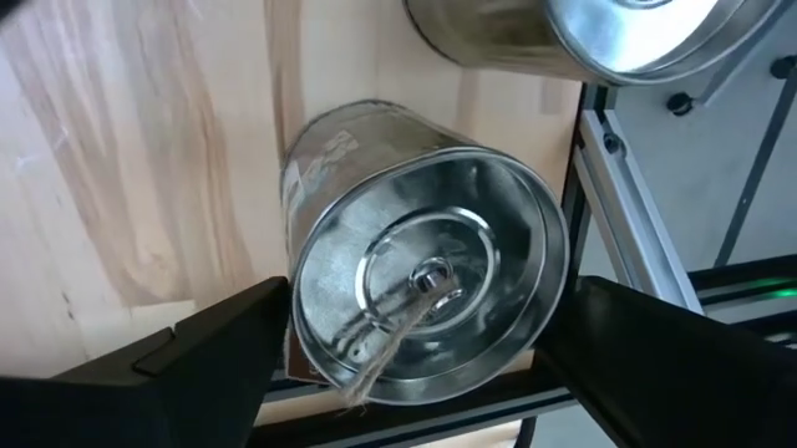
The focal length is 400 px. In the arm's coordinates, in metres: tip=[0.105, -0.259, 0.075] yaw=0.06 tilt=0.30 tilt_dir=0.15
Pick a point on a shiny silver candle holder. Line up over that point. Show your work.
Shiny silver candle holder: at (424, 286)
Going straight down, the gripper lands at: (423, 279)
Offset right in the image ≈ 0.000 m
Offset up in the image ≈ -0.002 m
Image right, in the arm's axes = (cos(yaw), sin(yaw)) = (cos(0.06), sin(0.06)) = (0.998, 0.060)
Image up, in the arm's axes = (-sin(yaw), cos(yaw)) = (-0.060, 0.998)
Move = offset right × image right + offset up × image up = 0.000 × (0.998, 0.060) + (-0.002) × (-0.060, 0.998) = (0.000, -0.002) m
New position = tip + move = (0.105, -0.259) + (0.000, -0.002) = (0.105, -0.261) m
Length of the move = √(0.000² + (-0.002)²) = 0.002 m
Lined up before the move (within 0.02 m)? 0.002 < 0.02, so yes
